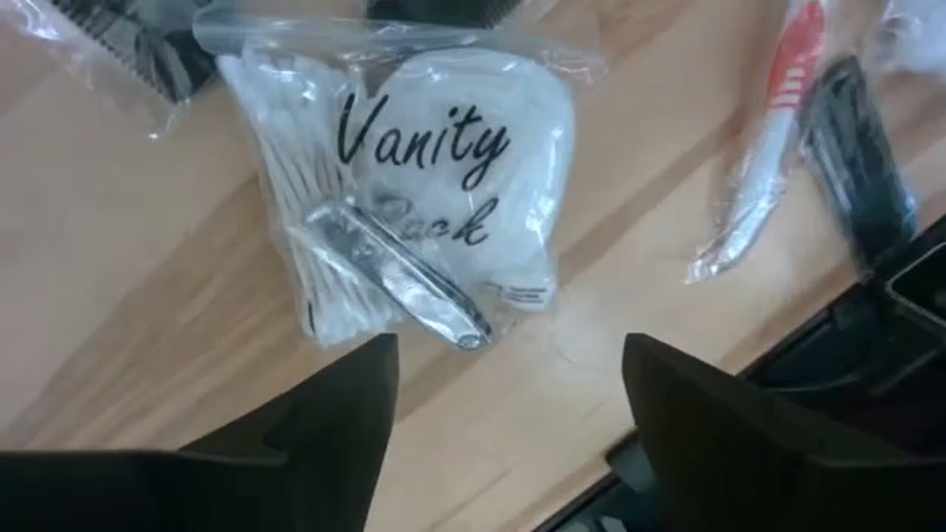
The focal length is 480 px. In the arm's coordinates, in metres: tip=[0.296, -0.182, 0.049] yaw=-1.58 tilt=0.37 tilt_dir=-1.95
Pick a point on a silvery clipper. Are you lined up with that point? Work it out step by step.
Silvery clipper: pixel (398, 274)
Where the gripper would land: (456, 266)
Error right in the picture ≈ -0.017 m
Error up in the picture ≈ -0.001 m
Picture right, in the arm's axes = (cos(yaw), sin(yaw)) = (cos(-1.58), sin(-1.58)) = (-0.009, -1.000)
Picture up, in the arm's axes = (-sin(yaw), cos(yaw)) = (1.000, -0.009)
Move = error right × picture right + error up × picture up = -0.017 × (-0.009, -1.000) + (-0.001) × (1.000, -0.009) = (-0.001, 0.017) m
Target = tip + move = (0.296, -0.182) + (-0.001, 0.017) = (0.295, -0.165) m
Length of the move = √((-0.001)² + 0.017²) = 0.017 m
Lined up (within 0.02 m)? 0.017 < 0.02, so yes
